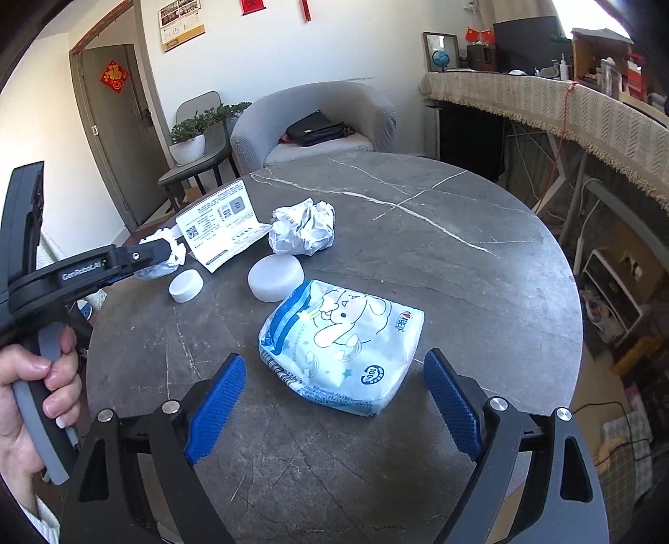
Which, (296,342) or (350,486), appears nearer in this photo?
(350,486)

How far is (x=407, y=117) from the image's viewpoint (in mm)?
1371

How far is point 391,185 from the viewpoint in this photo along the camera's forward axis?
0.274 metres

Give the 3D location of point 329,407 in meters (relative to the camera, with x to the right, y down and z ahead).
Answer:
(-0.002, 0.060, 0.112)

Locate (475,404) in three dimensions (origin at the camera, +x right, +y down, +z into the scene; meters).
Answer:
(0.046, 0.040, 0.068)

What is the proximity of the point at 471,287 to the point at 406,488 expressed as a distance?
0.406 ft

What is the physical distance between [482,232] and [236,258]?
0.214 m

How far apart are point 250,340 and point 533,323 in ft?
0.574

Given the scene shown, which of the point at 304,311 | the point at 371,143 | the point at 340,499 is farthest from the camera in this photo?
the point at 371,143

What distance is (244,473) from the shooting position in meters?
0.090

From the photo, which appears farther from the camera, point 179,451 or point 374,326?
point 374,326

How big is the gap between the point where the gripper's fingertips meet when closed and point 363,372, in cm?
2.6

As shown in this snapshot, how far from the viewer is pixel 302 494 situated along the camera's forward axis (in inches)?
3.23

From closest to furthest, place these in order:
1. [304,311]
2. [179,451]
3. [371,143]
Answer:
[179,451]
[304,311]
[371,143]

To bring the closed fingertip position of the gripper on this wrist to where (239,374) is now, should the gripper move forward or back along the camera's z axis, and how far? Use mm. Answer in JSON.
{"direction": "back", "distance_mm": 22}

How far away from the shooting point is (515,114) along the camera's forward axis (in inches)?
23.12

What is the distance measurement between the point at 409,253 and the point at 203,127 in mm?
1448

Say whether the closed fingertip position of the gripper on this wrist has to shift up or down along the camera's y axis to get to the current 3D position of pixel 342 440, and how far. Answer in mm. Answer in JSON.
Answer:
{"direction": "down", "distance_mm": 34}

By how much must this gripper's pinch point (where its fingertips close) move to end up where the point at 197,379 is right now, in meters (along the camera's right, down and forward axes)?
(-0.084, 0.022, 0.002)

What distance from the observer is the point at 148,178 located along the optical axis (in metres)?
1.953

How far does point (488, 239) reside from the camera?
0.180 meters

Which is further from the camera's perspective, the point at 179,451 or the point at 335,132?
the point at 335,132

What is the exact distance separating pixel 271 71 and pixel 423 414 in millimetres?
1739

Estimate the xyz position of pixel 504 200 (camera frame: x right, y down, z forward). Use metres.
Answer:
(0.185, -0.089, 0.223)

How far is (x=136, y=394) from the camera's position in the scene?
4.93 inches

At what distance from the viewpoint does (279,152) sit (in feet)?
3.460

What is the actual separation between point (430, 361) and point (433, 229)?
129mm
